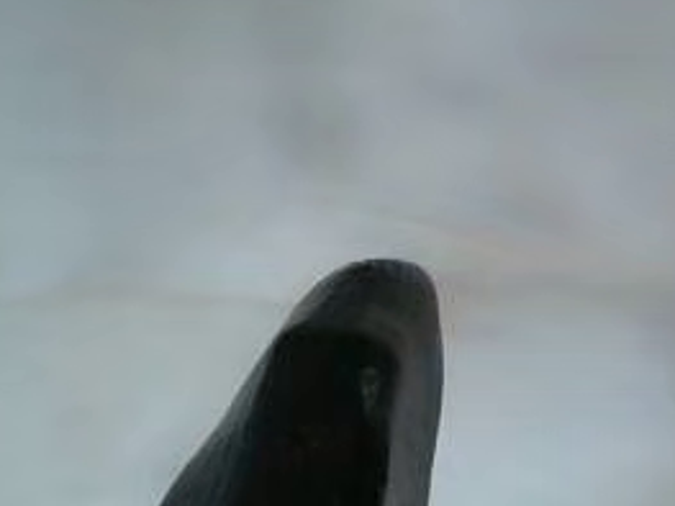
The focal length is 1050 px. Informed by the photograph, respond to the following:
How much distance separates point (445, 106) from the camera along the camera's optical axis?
1.02m

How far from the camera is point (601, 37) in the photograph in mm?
915

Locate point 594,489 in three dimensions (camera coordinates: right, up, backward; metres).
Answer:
(0.204, -0.190, -0.820)

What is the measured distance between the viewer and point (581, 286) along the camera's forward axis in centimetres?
86.6

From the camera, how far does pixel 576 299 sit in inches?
34.11

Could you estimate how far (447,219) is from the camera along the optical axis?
986 millimetres

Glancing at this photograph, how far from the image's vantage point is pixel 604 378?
833 mm

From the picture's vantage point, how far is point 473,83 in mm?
1005

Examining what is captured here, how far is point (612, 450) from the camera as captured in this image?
0.82 meters

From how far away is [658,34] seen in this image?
34.46 inches
